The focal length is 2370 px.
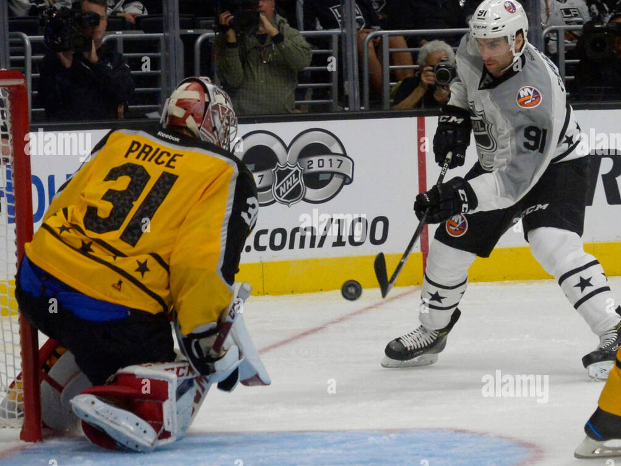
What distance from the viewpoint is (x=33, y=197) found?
11.7 metres

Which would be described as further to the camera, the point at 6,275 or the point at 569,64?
the point at 569,64

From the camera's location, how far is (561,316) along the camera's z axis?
10.7 meters

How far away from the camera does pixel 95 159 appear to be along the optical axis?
6273 millimetres

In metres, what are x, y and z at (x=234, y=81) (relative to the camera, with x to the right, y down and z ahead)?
(-0.40, -0.79, 12.39)

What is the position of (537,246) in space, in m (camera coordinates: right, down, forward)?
(0.80, 0.05, 8.33)

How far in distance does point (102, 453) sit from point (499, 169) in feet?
7.42

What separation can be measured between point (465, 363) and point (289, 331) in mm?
1606

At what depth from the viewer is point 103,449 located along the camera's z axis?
615 centimetres

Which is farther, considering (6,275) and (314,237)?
(314,237)

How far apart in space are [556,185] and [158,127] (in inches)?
90.3

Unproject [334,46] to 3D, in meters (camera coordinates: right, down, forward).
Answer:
(0.13, -1.01, 12.93)

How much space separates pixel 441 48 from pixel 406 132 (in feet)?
2.32

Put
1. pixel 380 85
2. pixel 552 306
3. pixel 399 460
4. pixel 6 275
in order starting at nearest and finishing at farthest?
pixel 399 460 → pixel 6 275 → pixel 552 306 → pixel 380 85

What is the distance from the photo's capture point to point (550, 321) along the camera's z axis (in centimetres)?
1044

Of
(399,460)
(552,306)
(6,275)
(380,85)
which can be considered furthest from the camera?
(380,85)

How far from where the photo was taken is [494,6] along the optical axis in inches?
311

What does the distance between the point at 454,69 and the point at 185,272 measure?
5.87m

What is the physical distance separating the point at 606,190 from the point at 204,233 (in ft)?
24.5

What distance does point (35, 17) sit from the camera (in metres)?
12.7

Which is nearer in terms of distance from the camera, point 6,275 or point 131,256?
point 131,256

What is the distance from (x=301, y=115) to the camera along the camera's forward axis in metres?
12.3

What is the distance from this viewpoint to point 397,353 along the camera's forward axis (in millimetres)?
8705
